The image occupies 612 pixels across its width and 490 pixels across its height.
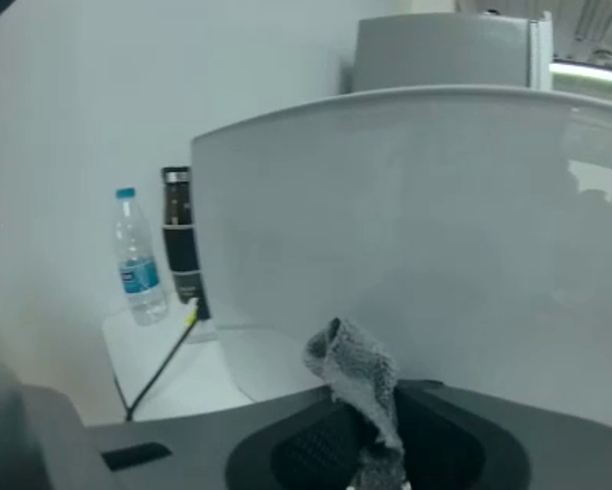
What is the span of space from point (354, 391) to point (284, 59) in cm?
76.5

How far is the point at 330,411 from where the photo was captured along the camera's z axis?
0.238 ft

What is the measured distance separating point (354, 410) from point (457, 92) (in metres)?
0.127

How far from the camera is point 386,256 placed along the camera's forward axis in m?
0.092

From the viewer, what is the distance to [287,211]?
0.407 feet

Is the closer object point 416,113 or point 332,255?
point 416,113

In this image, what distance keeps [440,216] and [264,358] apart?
165 millimetres

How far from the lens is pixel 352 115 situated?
0.090 m

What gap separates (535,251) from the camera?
2.12 inches

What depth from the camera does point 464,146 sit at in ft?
0.210

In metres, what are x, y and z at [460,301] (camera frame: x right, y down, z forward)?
(0.058, 0.022, 0.074)

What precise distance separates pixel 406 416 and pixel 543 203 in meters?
0.099

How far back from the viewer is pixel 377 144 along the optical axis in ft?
0.280

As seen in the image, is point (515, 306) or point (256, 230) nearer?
point (515, 306)

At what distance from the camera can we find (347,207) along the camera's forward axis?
0.100 m

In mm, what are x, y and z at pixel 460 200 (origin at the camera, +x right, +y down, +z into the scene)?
(52, -17, 68)

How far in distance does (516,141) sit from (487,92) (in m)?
0.020

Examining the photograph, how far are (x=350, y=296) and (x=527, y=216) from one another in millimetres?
82

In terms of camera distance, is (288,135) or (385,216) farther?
(288,135)

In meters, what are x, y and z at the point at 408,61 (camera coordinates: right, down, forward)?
(0.242, -0.518, 0.517)

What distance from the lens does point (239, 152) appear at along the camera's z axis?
5.60 inches
